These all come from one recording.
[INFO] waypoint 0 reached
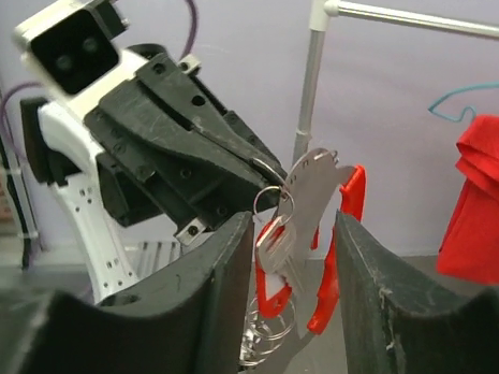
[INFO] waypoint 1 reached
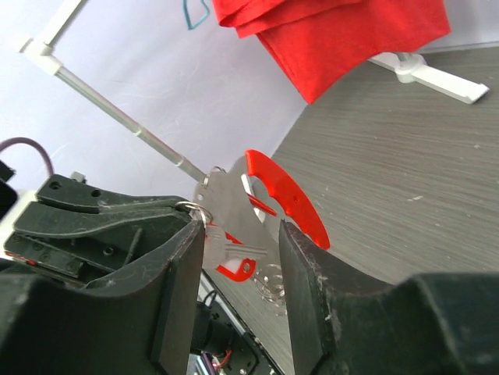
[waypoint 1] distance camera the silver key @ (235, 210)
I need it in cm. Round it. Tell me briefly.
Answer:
Depth: 19 cm.
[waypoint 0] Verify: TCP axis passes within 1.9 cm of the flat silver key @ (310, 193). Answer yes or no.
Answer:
no
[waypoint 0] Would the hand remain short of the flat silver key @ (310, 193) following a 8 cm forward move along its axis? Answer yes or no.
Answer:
no
